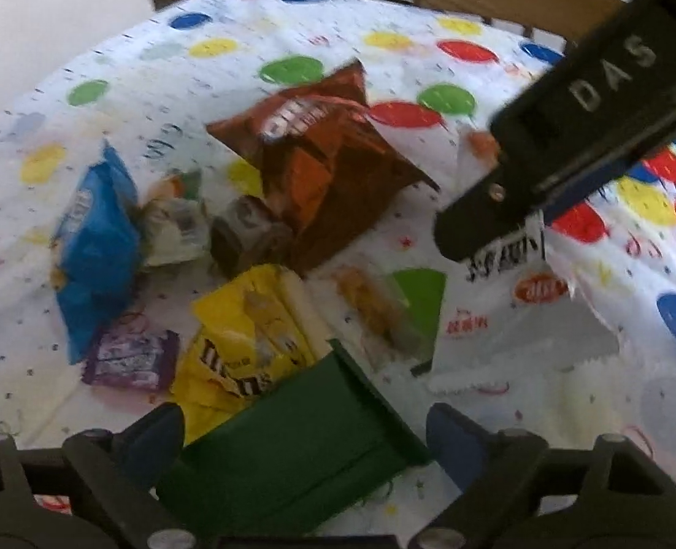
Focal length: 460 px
Is the spot at pixel (218,71) in excess of 10 cm from the lens?
yep
i need the depth for the spot at pixel (548,84)
(Unit: centimeters) Leave out the unit.
8.6
closer one? the spot at pixel (26,148) / the spot at pixel (389,29)
spot at pixel (26,148)
The spot at pixel (434,122) is how far from the camera (centimeters)? Leave out the unit.
26.8
How far into the scene is the spot at pixel (536,19), counting from the camera (centimeters)? Leave out the unit.
46.4
